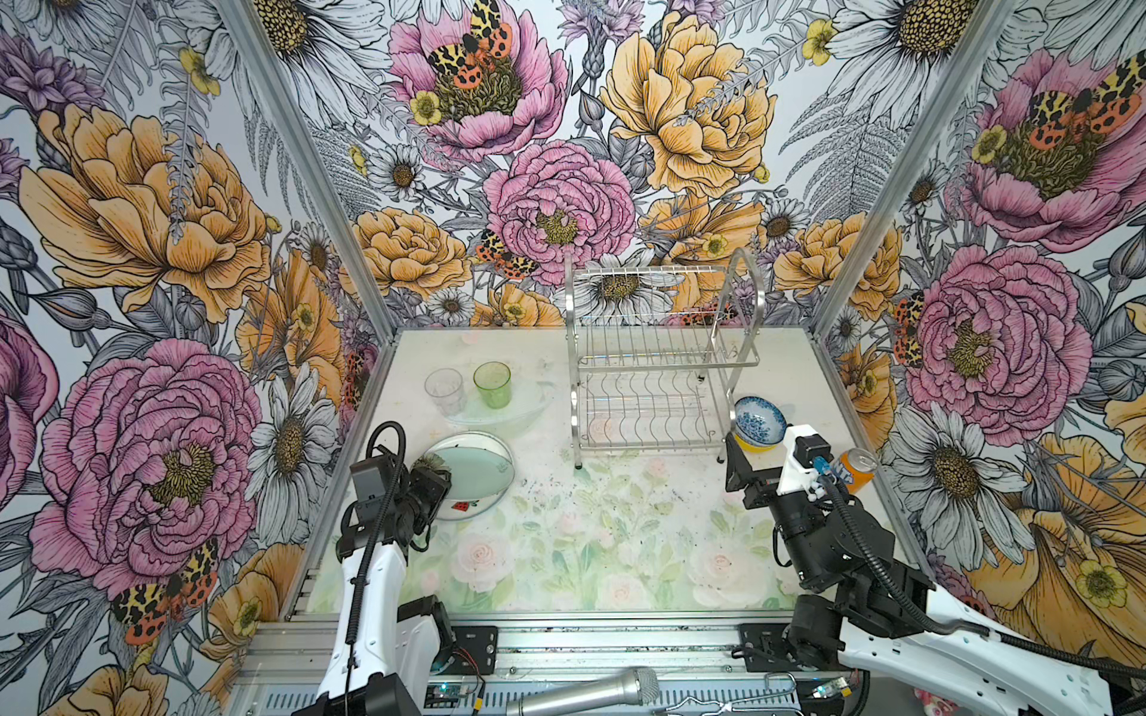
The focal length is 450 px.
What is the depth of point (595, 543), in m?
0.876
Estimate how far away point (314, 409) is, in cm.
94.4
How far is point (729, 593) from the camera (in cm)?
82.1
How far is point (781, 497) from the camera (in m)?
0.580
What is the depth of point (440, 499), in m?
0.754
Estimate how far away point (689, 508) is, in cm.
91.9
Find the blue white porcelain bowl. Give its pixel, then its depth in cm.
(757, 420), 100.6 cm
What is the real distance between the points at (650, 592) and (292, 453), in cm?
72.5
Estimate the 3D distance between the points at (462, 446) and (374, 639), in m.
0.543
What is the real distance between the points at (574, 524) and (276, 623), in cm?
56.7
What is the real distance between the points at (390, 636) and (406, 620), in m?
0.187
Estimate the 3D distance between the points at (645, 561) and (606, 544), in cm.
7.9
